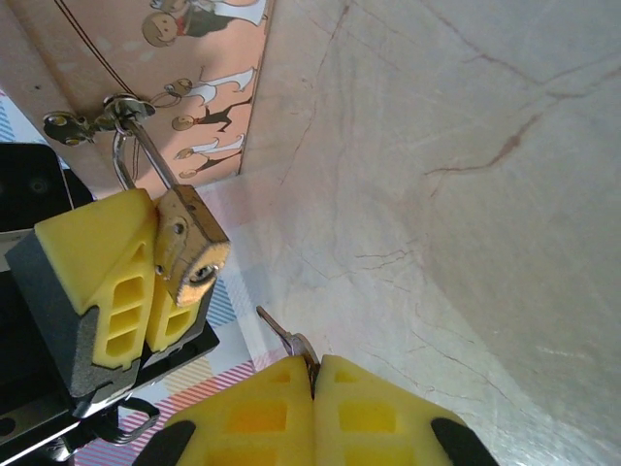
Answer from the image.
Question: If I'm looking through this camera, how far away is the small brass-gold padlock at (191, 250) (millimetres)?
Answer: 113 millimetres

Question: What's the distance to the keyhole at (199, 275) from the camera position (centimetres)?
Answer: 12.1 centimetres

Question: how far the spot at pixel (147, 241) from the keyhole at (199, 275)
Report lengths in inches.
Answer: 0.7 inches

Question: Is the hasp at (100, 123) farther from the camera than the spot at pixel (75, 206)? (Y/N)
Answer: N

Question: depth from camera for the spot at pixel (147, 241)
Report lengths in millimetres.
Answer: 118 millimetres

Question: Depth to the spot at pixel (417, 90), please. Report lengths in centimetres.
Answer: 7.9 centimetres

